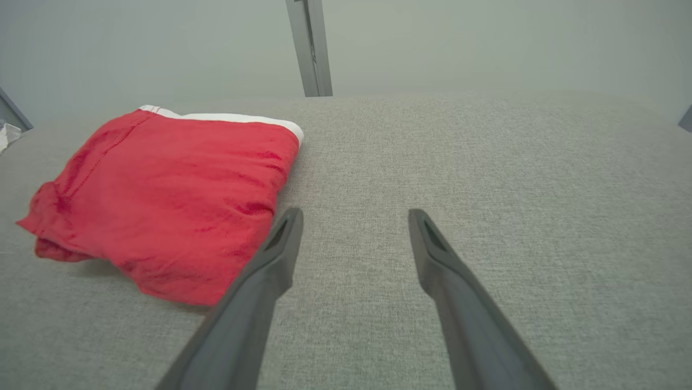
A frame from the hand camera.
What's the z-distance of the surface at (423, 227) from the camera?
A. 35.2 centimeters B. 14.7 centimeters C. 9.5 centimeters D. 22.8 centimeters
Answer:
C
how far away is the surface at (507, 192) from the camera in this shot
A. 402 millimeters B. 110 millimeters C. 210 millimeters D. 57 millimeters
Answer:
C
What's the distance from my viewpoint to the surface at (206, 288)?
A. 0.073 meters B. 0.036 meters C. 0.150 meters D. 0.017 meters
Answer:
C
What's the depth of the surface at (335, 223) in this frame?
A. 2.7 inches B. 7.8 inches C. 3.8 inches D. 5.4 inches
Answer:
B
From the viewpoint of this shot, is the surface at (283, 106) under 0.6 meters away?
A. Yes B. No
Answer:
A
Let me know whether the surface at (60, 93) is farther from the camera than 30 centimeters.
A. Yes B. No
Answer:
A
